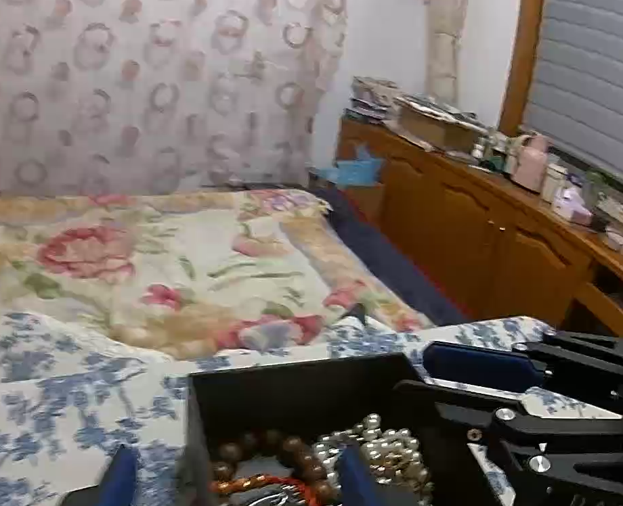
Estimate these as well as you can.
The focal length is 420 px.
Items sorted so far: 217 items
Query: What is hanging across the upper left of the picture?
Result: It is a pale pinkish curtain with a pattern of rings.
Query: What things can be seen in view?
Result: Bed, curtain, cabinets, window blind, black box, beads, gripper parts
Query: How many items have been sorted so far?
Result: So far, 217 items have been sorted.
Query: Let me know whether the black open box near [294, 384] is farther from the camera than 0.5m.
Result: No
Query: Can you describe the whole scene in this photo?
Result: This is a bedroom seen from a gripper-mounted camera, with a bed against a patterned curtain and a cluttered run of wooden furniture along the right side. In the foreground, an open container of beaded jewellery sits on blue and white floral fabric, with dark gripper parts reaching in around it.
